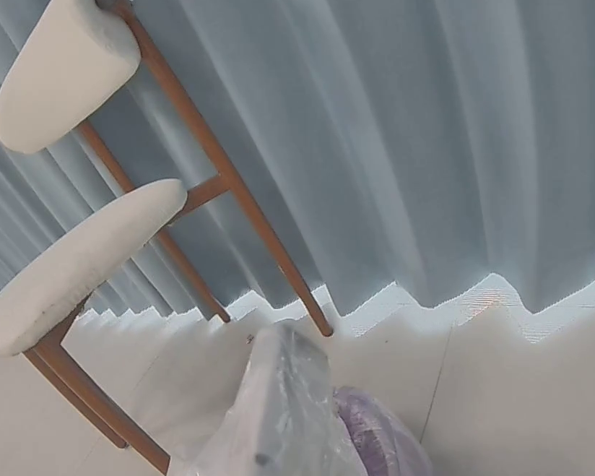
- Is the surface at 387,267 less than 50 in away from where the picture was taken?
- yes
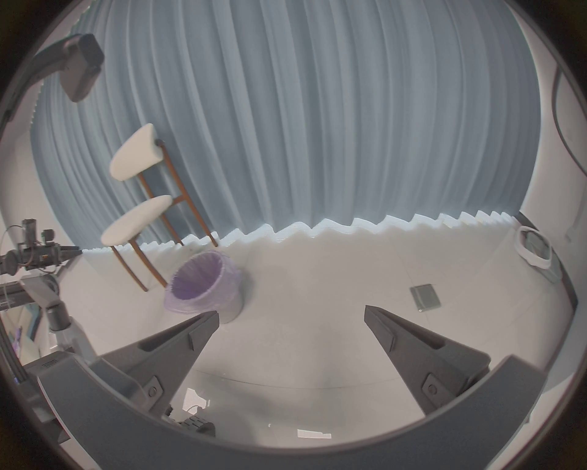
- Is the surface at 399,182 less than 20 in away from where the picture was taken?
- no
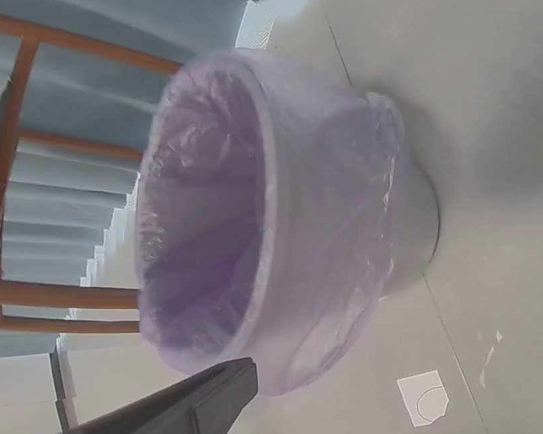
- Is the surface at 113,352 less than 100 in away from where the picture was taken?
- yes
